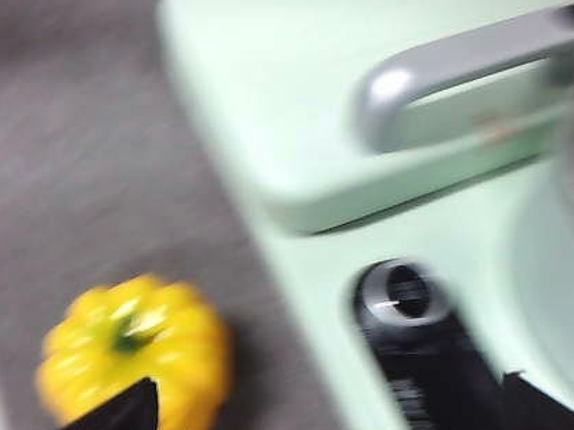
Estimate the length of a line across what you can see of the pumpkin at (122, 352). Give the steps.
True span: about 8.3 cm
Edge pixels: (54, 327), (228, 393)
Apparent span = sqrt((228 - 54)^2 + (393 - 327)^2) = 186 px
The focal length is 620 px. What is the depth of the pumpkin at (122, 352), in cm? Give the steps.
Distance from the camera = focal length * true span / apparent span = 620 * 8.3 / 186 = 27.7 cm
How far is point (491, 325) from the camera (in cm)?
28.4
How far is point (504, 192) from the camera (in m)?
0.320
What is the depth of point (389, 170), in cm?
28.7
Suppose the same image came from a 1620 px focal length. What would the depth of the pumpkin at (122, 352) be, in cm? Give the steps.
Distance from the camera = focal length * true span / apparent span = 1620 * 8.3 / 186 = 72.3 cm
